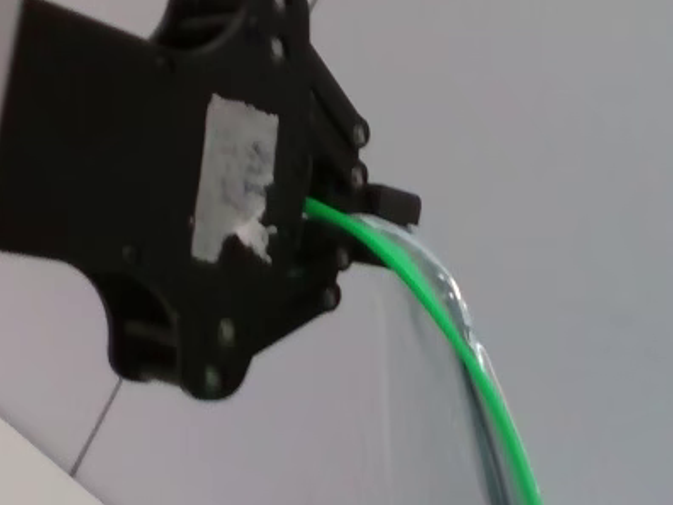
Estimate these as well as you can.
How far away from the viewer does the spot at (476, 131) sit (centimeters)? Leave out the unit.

48.4

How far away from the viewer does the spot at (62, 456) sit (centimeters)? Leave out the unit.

57.5

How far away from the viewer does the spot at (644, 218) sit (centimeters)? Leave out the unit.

44.8

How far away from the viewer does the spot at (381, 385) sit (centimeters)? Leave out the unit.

49.3

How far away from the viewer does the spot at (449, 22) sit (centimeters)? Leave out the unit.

49.7

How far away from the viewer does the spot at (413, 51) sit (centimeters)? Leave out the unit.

50.4

